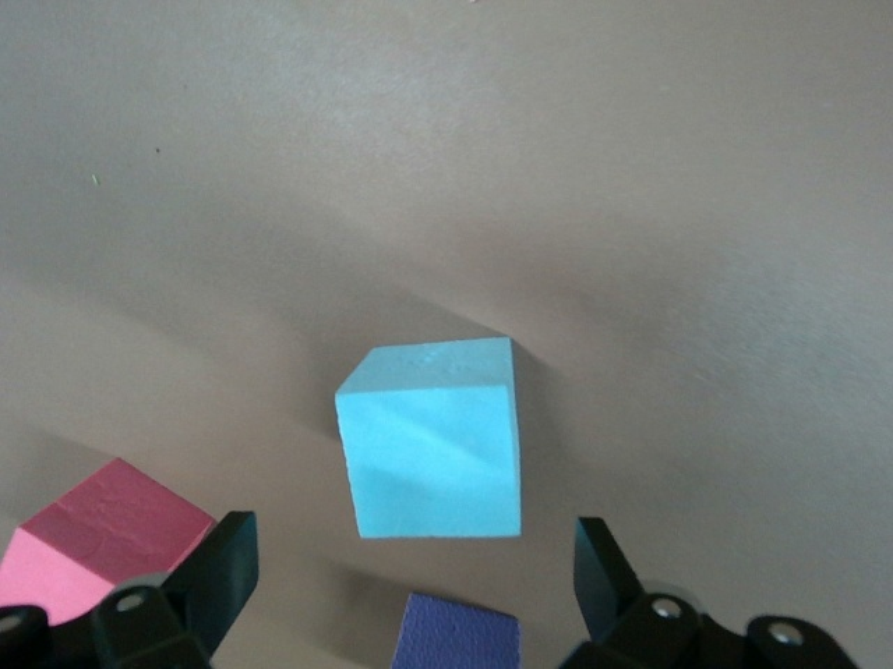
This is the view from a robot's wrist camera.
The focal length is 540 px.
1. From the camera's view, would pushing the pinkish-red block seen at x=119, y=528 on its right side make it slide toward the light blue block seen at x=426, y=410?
no
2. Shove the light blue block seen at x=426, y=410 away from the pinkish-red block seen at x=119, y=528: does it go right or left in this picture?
right
